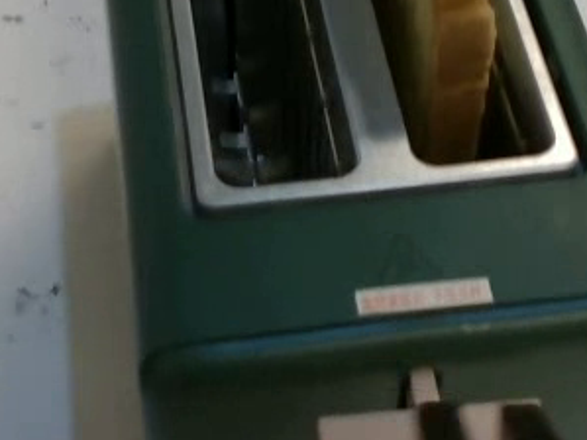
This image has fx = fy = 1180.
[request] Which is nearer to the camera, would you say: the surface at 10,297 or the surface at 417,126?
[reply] the surface at 417,126
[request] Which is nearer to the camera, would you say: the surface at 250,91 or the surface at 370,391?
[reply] the surface at 370,391
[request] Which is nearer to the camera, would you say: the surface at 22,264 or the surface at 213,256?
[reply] the surface at 213,256
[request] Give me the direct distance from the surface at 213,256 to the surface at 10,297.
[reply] about 8.0 inches
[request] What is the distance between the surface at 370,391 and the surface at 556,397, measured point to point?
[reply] about 2.0 inches
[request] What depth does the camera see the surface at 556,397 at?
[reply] about 11.1 inches
